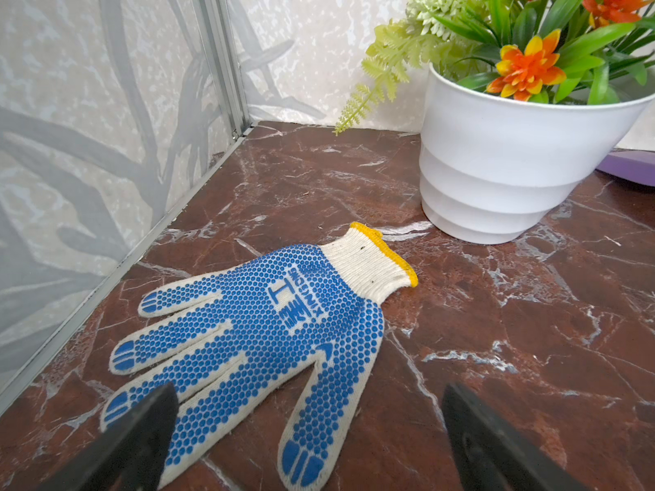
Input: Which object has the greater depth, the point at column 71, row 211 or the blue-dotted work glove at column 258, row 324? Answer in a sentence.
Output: Between the point at column 71, row 211 and the blue-dotted work glove at column 258, row 324, the more distant from the lens is the point at column 71, row 211.
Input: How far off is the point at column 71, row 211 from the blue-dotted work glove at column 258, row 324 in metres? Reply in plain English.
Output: Straight-line distance, the blue-dotted work glove at column 258, row 324 to the point at column 71, row 211: 0.221 meters.
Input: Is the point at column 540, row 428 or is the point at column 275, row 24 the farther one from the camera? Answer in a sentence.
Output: Ranking the point at column 540, row 428 and the point at column 275, row 24 by depth, the farther comes out as the point at column 275, row 24.
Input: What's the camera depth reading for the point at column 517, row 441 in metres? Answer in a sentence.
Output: The point at column 517, row 441 has a depth from the camera of 0.070 meters.
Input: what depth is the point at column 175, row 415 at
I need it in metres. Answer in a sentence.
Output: The point at column 175, row 415 lies at roughly 0.094 meters from the camera.
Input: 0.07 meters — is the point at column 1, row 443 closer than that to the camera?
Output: no
